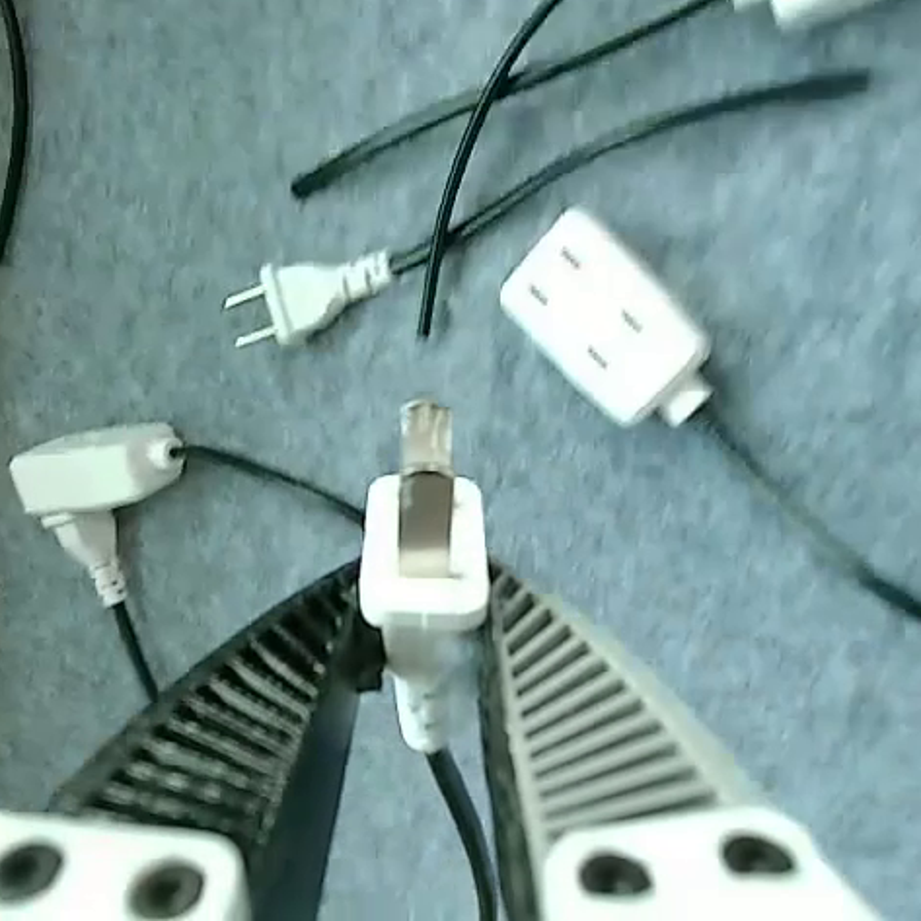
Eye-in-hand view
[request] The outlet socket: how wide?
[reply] 3.2 cm
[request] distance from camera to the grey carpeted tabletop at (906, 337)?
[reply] 20.8 cm
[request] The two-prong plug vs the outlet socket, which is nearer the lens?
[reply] The two-prong plug
